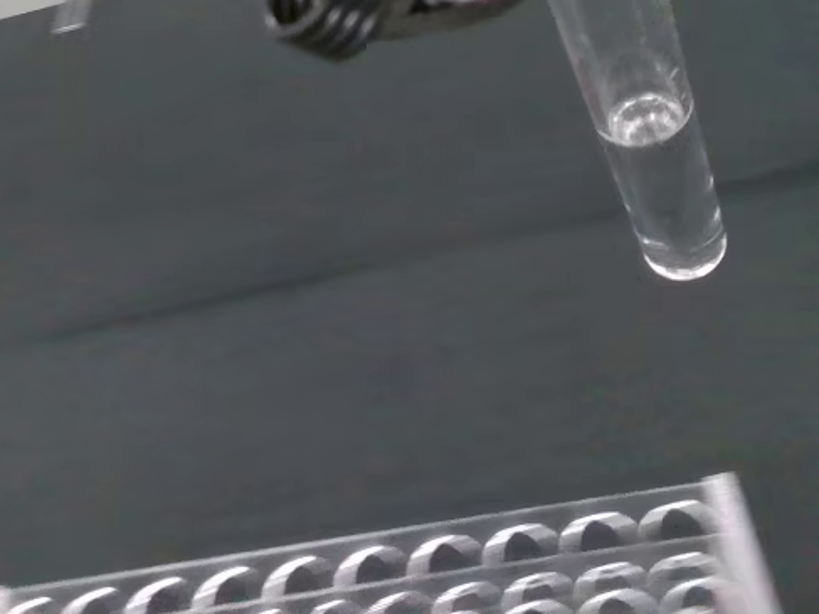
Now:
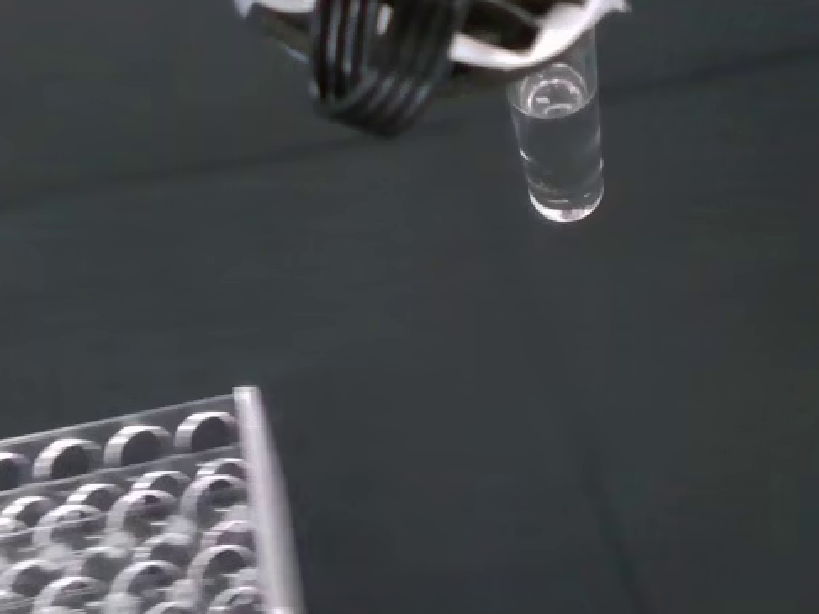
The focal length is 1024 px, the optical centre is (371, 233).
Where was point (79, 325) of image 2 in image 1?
[477, 391]
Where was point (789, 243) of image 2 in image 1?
out of view
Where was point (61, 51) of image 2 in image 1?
[425, 103]
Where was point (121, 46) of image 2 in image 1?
[487, 93]
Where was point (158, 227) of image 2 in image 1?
[549, 284]
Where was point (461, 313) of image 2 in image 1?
out of view
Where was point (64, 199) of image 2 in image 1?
[446, 255]
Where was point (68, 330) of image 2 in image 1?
[465, 396]
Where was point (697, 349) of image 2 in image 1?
out of view
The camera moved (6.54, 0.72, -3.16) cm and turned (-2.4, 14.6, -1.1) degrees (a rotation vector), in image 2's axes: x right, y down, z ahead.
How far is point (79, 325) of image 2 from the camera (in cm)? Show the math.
In image 1: (477, 391)
Lens distortion: small
Corrected for the turn = (477, 391) rotated by (2.4, -14.6, 1.1) degrees = (212, 347)
Shift in x = 212 - 79 = 133 px
Pixels from centre = 212 - 371 = -159 px
Depth = (focal length * move right - pixels from centre * move ahead) / shift = (1024 * 6.54 - (-159) * (-3.16)) / 133 = (6696.96 - 502.44) / 133 = 6194.52 / 133 = 46.6 cm
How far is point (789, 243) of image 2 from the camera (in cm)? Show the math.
In image 1: out of view, so can't triangulate
Estimated depth ~ 48.1 cm
